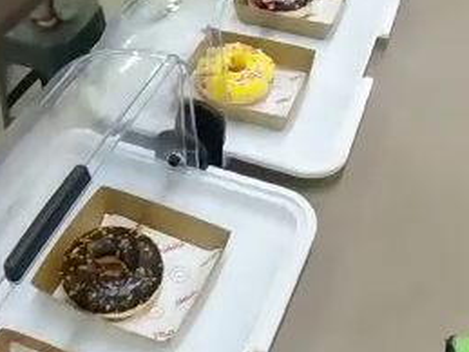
Setting something down next to the yellow donut @ (234,73) but not between the yellow donut @ (234,73) and the chocolate donut @ (113,265), which side of the yellow donut @ (234,73) should it go, right or left? Format: JSON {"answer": "right"}
Suppose something hits the chocolate donut @ (113,265) on the side opposite the yellow donut @ (234,73). Does the chocolate donut @ (113,265) move left or right in the image? Format: JSON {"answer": "right"}
